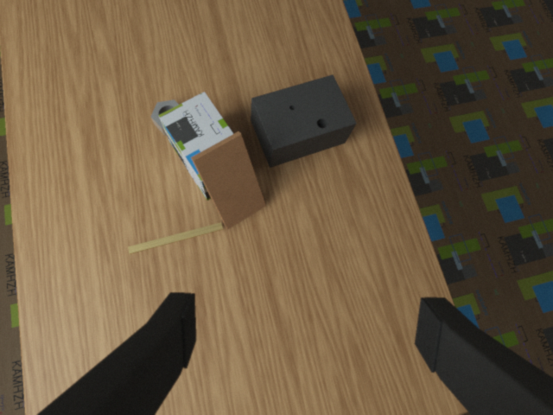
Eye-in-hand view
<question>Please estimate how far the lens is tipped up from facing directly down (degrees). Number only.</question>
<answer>17</answer>
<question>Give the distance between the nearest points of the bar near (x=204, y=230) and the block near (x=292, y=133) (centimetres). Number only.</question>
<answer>10</answer>
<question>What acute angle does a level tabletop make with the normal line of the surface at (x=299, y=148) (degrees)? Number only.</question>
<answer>0</answer>
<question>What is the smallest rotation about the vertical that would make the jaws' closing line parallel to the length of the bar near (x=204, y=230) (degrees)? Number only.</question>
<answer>17</answer>
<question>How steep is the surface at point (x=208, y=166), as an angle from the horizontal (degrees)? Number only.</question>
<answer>60</answer>
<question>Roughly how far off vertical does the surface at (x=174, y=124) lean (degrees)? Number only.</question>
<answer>90</answer>
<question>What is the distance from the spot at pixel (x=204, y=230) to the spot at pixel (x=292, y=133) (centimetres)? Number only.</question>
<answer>16</answer>
